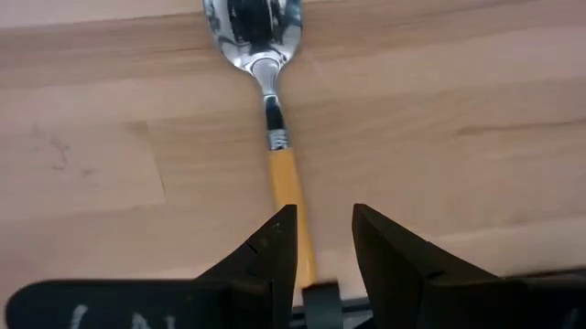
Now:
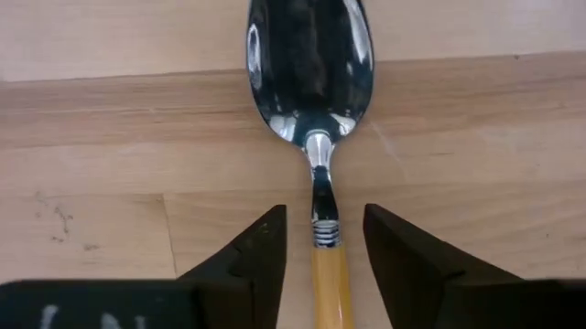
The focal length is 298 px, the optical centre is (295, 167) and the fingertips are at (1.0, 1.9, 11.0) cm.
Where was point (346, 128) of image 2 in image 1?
[286, 56]
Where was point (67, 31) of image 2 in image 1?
out of view
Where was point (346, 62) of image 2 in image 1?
[281, 1]
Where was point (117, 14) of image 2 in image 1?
out of view
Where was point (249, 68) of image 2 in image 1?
[205, 9]
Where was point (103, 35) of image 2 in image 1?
out of view
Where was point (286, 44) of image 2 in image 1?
out of view
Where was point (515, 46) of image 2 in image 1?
out of view
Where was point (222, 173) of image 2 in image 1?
[193, 100]
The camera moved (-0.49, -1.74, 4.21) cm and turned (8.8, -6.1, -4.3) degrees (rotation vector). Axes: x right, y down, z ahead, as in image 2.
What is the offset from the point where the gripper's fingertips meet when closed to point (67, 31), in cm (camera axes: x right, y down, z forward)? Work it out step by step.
Match in image 1: out of view, so can't triangulate
Estimated depth ~ 11.5 cm
Right of the camera ~ -9.0 cm
Down from the camera ~ -5.4 cm
Offset = (right, down, depth) - fingertips = (-9.0, -5.4, 11.5) - (1.0, 1.9, 11.0) = (-10.0, -7.3, 0.5) cm
Between the fingers? no
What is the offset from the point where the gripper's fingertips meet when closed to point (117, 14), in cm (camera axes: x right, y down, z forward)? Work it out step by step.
Match in image 1: out of view, so can't triangulate
Estimated depth ~ 11.2 cm
Right of the camera ~ -6.8 cm
Down from the camera ~ -5.9 cm
Offset = (right, down, depth) - fingertips = (-6.8, -5.9, 11.2) - (1.0, 1.9, 11.0) = (-7.8, -7.8, 0.2) cm
Between the fingers? no
